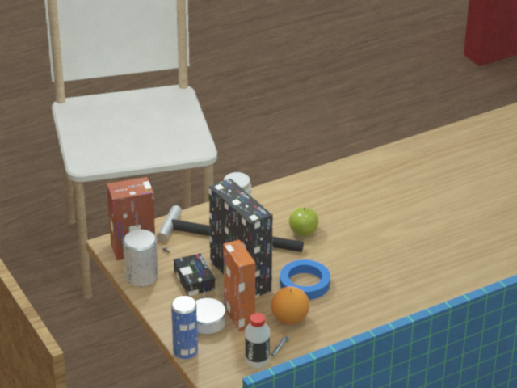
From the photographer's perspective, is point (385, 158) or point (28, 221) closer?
point (385, 158)

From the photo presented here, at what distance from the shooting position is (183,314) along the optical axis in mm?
3039

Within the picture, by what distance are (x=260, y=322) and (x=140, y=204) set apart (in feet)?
1.47

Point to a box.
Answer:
(239, 284)

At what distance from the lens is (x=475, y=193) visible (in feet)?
11.81

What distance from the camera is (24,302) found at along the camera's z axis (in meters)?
2.72

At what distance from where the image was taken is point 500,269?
3.37m

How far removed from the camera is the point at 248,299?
3.15 metres

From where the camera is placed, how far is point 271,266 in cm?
325.7

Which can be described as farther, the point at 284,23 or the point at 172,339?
the point at 284,23

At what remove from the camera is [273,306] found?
318.3 cm

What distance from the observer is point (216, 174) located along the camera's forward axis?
5.01 m

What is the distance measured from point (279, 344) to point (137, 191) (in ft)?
1.58

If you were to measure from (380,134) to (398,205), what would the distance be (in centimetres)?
167.5

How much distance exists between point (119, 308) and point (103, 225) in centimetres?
41.4

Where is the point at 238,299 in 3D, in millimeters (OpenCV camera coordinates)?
(-42, 223, 3138)

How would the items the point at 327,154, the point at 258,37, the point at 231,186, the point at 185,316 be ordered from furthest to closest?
the point at 258,37
the point at 327,154
the point at 231,186
the point at 185,316

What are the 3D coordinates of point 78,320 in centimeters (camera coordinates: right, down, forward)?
(-53.3, 37.5, 440.6)
